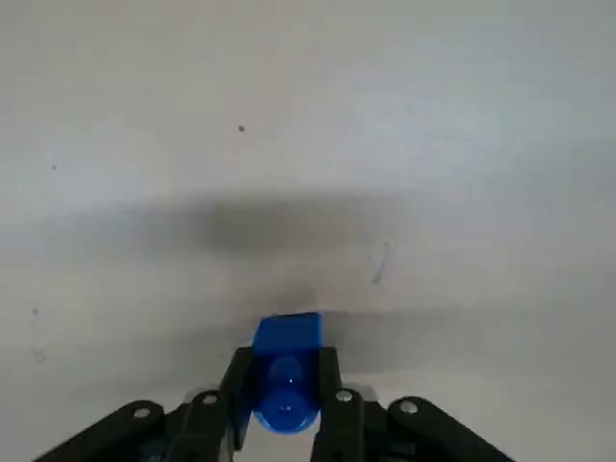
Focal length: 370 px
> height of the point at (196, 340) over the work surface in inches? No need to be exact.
0
